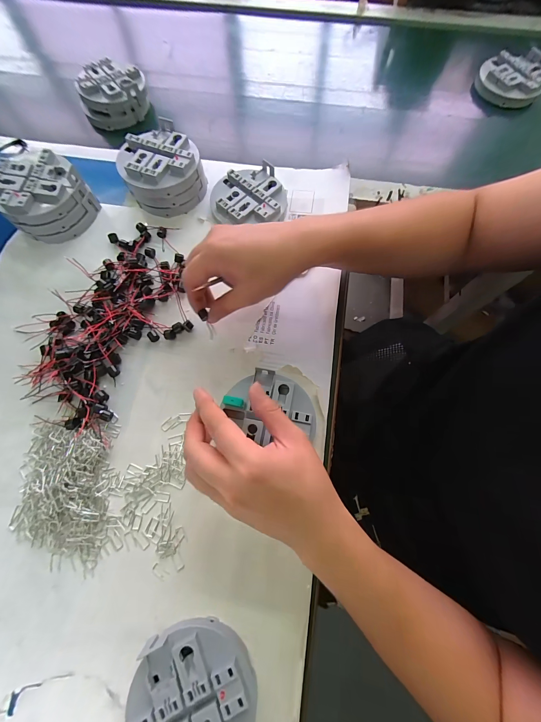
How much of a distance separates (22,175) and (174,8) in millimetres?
547

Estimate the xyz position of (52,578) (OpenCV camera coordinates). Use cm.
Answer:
(-20.8, 20.7, 26.8)

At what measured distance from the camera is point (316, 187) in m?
0.414

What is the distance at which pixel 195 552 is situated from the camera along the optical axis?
27.4 centimetres

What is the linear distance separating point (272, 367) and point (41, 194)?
0.350m

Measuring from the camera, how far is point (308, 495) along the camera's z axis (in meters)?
0.216

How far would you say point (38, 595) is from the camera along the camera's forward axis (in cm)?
26.3

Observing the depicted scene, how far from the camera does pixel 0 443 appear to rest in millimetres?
305

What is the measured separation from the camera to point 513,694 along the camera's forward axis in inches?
8.10

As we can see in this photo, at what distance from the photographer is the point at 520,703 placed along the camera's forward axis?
201mm

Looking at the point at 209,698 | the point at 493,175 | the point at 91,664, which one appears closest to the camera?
the point at 209,698

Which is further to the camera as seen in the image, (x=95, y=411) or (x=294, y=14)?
(x=294, y=14)

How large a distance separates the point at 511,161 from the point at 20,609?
1.641 meters

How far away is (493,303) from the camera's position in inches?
21.39

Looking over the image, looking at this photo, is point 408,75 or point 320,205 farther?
point 408,75

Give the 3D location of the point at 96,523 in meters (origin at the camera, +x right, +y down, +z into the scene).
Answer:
(-0.172, 0.161, 0.277)

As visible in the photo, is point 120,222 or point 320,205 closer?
point 120,222

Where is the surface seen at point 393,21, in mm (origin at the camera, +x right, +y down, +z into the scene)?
(235, -650, 537)

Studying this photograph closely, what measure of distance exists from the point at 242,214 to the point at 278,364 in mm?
203

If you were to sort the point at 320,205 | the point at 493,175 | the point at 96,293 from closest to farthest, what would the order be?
the point at 96,293, the point at 320,205, the point at 493,175

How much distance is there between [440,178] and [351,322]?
0.621m

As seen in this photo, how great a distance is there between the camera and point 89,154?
0.428 m

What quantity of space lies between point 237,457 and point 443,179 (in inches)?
53.47
